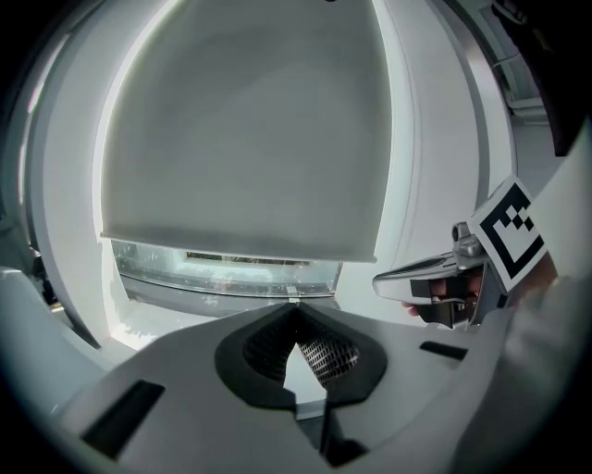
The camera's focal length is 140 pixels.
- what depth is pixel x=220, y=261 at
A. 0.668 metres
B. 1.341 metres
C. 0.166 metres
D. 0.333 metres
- A.
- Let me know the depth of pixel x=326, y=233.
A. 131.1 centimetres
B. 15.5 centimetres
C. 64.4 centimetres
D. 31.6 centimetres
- D.
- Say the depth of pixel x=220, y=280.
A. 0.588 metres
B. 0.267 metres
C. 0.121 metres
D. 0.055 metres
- A.
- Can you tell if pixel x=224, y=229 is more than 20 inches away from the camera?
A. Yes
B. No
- B.
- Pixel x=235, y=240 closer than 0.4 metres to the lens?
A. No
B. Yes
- B.
